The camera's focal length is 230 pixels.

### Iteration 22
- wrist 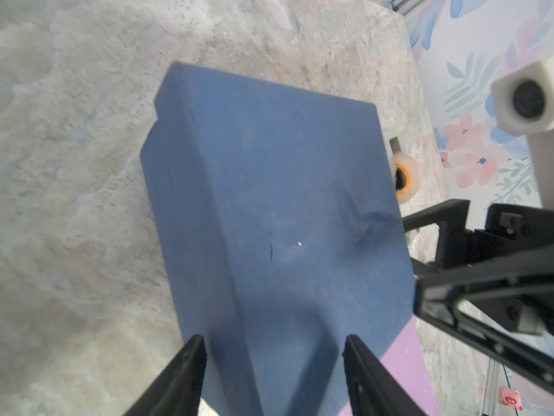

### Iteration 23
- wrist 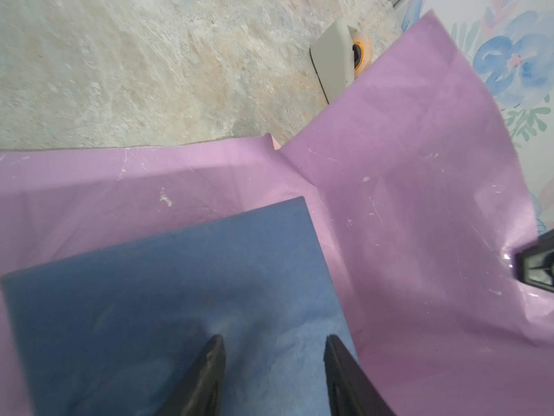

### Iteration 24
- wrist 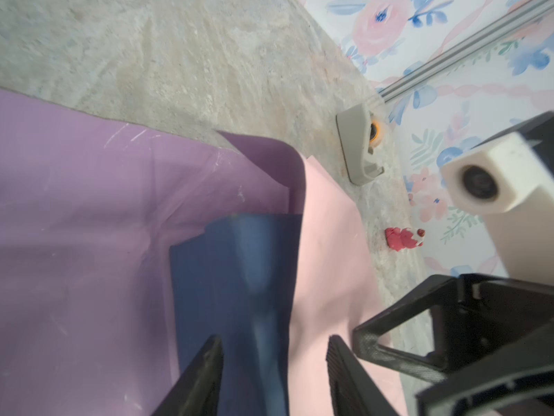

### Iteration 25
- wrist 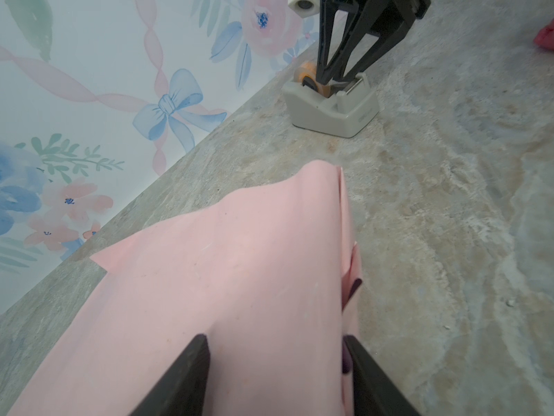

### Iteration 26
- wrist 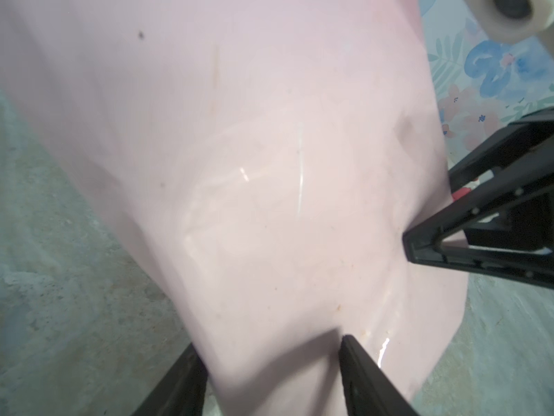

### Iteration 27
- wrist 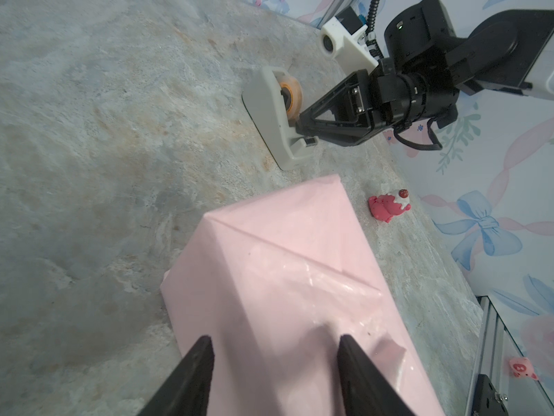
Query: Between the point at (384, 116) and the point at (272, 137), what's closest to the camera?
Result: the point at (384, 116)
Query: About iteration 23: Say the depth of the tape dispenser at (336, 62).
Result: ~29.4cm
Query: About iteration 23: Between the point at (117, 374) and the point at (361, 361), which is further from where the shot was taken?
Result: the point at (361, 361)
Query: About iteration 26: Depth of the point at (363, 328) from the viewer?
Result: ~9.2cm
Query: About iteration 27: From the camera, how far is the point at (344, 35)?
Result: ~25.0cm
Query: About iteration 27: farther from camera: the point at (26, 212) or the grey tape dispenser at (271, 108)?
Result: the grey tape dispenser at (271, 108)
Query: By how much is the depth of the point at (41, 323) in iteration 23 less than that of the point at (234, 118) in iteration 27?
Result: 22.0cm
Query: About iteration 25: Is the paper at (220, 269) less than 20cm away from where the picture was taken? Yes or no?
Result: yes
